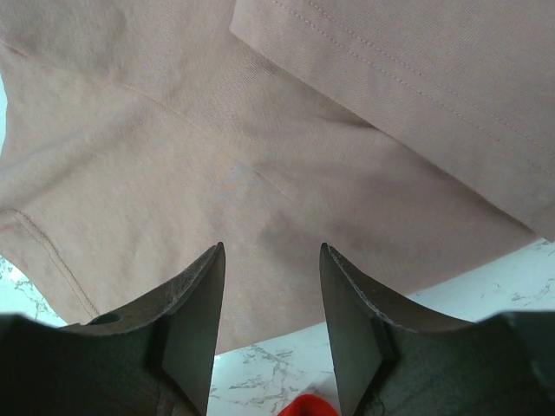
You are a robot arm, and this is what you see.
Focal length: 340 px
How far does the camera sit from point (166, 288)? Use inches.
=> 3.9
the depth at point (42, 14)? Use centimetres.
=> 16.8
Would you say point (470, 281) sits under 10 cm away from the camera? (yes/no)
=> No.
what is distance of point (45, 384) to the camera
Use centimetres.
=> 4.0
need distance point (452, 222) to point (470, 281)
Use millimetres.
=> 31
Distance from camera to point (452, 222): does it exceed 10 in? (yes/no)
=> No.
